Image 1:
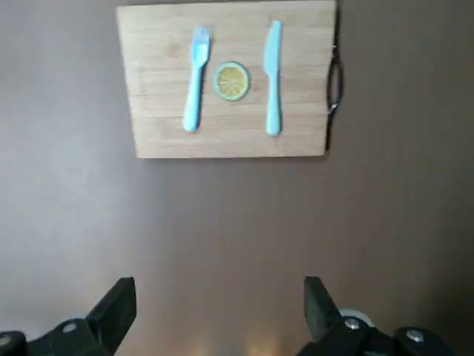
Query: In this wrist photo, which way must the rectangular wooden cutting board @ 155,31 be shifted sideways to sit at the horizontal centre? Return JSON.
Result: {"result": "right"}
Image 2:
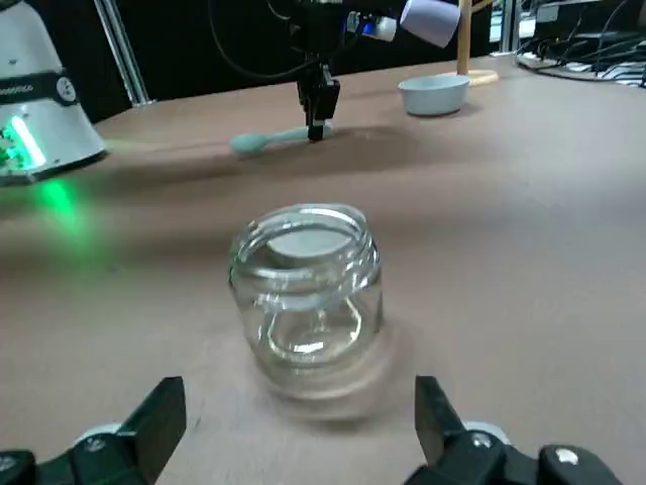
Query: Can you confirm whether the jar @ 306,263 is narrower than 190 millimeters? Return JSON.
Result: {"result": true}
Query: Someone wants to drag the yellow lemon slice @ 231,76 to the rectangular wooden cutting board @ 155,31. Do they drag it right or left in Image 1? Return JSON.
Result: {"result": "left"}
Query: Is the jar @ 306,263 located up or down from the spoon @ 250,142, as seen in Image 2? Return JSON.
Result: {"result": "down"}
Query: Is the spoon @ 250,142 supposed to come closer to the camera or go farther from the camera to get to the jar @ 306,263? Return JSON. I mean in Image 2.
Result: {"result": "closer"}
